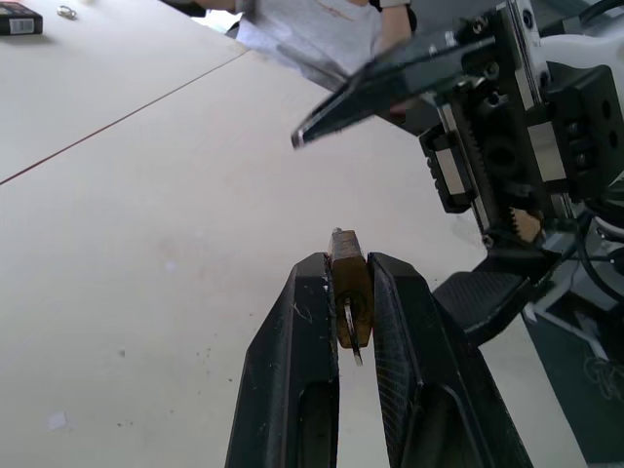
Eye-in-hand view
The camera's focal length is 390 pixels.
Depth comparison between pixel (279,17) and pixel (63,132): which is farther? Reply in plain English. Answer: It would be pixel (279,17).
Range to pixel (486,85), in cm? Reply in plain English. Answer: Estimated at 12.8 centimetres.
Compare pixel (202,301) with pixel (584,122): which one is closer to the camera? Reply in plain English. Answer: It looks like pixel (584,122) is nearer.
